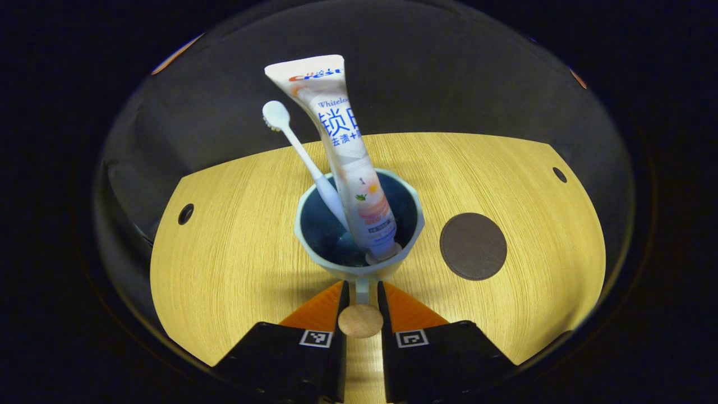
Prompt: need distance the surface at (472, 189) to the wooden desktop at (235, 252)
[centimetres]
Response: 38.0 centimetres

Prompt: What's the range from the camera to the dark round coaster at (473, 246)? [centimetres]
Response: 19.8 centimetres

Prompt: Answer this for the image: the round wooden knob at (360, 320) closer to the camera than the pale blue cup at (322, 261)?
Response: Yes

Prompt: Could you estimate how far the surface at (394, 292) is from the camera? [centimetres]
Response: 11.8 centimetres

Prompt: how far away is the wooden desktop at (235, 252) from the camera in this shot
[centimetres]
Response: 21.3 centimetres

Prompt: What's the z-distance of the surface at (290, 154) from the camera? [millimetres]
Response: 316 millimetres

